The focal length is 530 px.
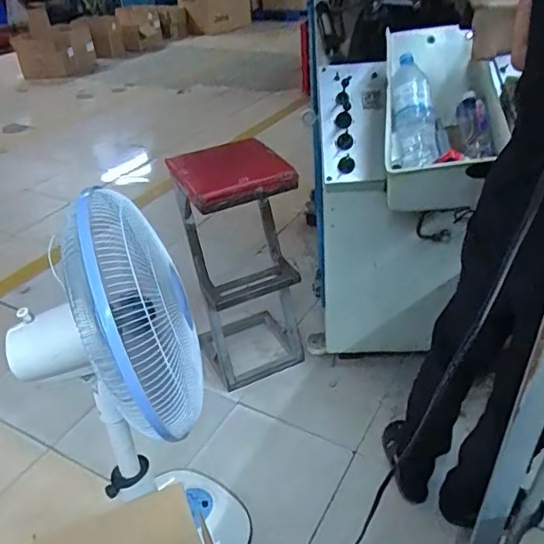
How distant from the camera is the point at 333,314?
162.2cm

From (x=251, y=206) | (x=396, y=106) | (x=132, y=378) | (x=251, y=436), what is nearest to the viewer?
(x=132, y=378)

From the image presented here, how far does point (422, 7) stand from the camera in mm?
1252

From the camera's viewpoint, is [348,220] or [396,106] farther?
[348,220]

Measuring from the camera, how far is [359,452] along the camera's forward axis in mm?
1492

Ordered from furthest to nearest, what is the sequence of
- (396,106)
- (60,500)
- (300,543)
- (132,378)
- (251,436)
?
(251,436), (60,500), (300,543), (396,106), (132,378)

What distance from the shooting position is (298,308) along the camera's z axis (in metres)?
2.10

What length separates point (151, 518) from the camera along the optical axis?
107.4 centimetres

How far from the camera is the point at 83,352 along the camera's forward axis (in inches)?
34.88

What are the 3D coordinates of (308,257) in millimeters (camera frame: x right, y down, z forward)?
(154, -63, 2254)

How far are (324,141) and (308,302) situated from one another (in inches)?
33.56

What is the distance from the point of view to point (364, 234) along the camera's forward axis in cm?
142.6

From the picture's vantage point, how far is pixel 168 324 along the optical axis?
909 mm

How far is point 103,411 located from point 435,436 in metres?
0.80

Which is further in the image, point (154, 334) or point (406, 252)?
point (406, 252)

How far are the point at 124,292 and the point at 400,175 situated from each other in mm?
627

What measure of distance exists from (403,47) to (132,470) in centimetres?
114.9

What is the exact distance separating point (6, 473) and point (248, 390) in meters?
0.75

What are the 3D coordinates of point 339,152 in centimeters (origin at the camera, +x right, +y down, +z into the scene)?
(16.6, -29.6, 130.8)

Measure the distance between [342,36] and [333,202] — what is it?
0.55 m

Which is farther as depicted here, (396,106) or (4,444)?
(4,444)

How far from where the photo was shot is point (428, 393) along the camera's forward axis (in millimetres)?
1296

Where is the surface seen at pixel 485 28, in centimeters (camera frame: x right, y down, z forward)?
(38.6, -43.8, 95.2)
